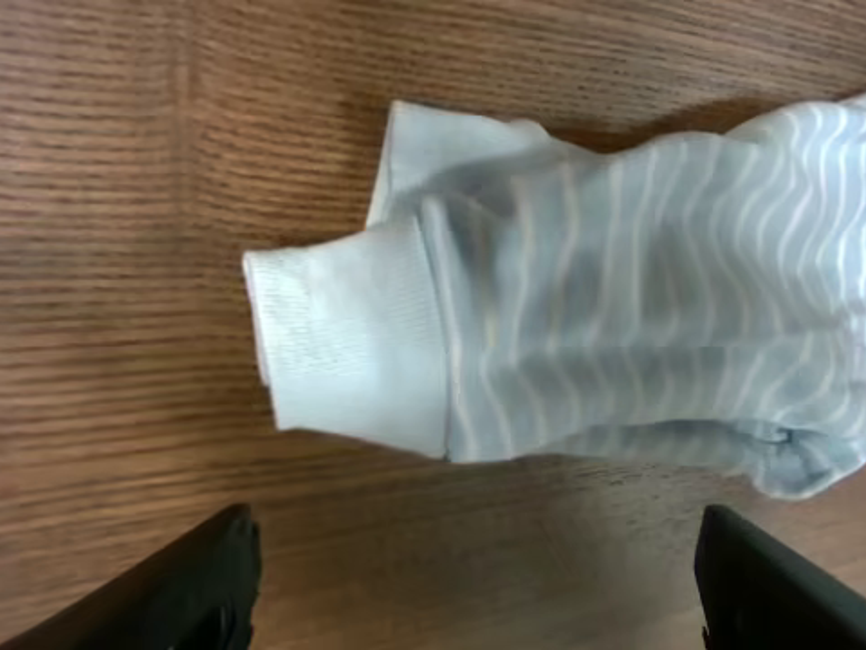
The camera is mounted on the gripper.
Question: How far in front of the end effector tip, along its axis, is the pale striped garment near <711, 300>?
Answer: 61 millimetres.

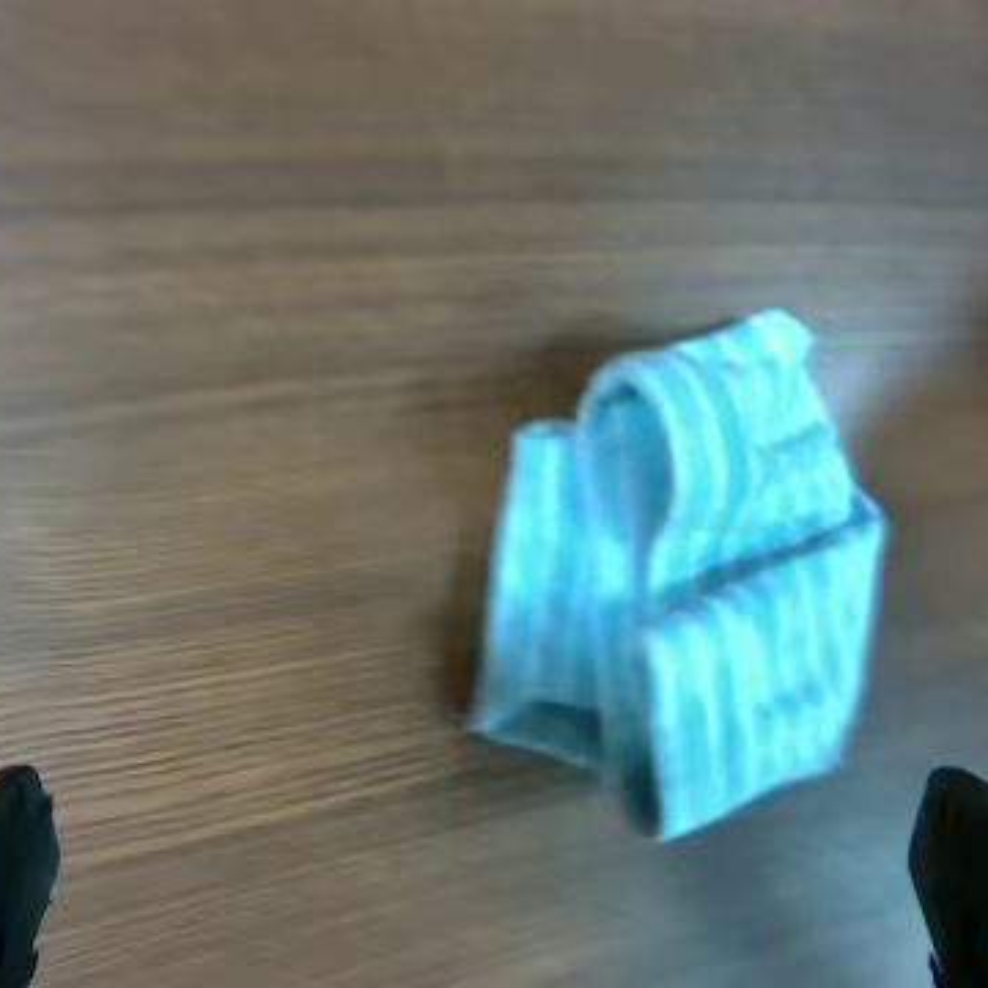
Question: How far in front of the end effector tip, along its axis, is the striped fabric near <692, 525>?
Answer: 120 millimetres.

